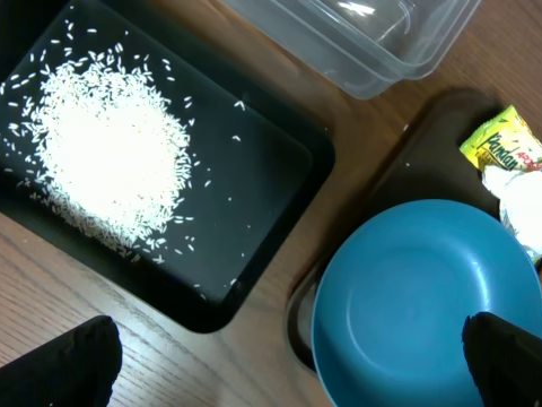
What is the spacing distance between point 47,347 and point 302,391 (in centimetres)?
29.1

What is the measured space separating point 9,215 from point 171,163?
0.13 meters

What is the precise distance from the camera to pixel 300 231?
1.073 feet

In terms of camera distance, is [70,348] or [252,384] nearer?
[70,348]

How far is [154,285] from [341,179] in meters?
0.19

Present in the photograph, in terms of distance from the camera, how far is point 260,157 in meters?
0.33

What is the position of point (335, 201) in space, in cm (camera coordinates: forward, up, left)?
(33.1, 0.1, -5.9)

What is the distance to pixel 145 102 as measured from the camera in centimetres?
31.7

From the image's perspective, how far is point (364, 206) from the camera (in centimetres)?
33.3

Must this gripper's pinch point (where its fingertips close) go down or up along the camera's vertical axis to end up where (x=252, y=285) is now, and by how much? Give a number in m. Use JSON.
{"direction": "down", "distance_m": 0.035}

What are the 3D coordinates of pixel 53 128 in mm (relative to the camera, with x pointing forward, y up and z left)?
(310, 62, 179)

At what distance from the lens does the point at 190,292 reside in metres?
0.32

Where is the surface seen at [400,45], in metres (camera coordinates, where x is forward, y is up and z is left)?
(0.341, 0.149, -0.123)

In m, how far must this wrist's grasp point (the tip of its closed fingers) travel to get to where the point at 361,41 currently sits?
0.21

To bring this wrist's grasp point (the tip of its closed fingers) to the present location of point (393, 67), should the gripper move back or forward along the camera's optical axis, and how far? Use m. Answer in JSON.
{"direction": "forward", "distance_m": 0.147}

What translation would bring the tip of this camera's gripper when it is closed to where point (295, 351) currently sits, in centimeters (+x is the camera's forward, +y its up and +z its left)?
(22.7, -9.6, -1.8)

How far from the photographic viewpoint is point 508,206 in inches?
12.83

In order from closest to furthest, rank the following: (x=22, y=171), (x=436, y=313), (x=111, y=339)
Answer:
(x=111, y=339), (x=22, y=171), (x=436, y=313)

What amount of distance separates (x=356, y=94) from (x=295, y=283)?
178 mm

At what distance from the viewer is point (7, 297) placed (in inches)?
11.96

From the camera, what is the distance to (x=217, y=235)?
0.32 meters

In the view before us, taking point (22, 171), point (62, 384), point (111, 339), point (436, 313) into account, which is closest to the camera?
point (62, 384)

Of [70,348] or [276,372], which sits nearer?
[70,348]

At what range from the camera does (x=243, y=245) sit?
322mm

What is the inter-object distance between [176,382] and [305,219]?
0.18 metres

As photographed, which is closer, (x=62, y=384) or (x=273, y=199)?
(x=62, y=384)

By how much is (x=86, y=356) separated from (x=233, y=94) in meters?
0.27
